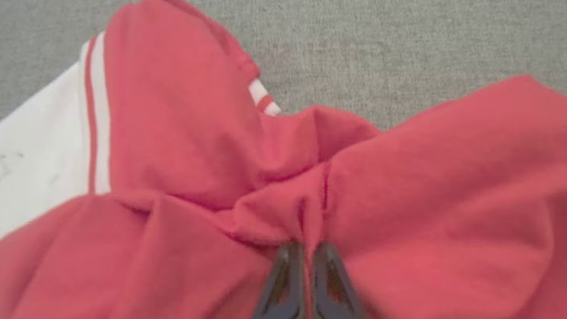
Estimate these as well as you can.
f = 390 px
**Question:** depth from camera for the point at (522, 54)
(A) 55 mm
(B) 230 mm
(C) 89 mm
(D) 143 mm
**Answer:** (D) 143 mm

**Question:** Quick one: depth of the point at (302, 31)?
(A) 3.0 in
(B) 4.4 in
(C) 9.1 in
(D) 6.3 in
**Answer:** (D) 6.3 in

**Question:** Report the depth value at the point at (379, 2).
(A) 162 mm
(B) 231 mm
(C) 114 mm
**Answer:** (A) 162 mm

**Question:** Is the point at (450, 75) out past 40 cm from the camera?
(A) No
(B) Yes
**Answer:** (A) No

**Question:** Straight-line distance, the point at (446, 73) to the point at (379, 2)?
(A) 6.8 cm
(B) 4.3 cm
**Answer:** (B) 4.3 cm

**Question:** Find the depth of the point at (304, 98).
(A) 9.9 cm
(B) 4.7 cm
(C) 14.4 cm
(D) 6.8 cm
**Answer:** (C) 14.4 cm

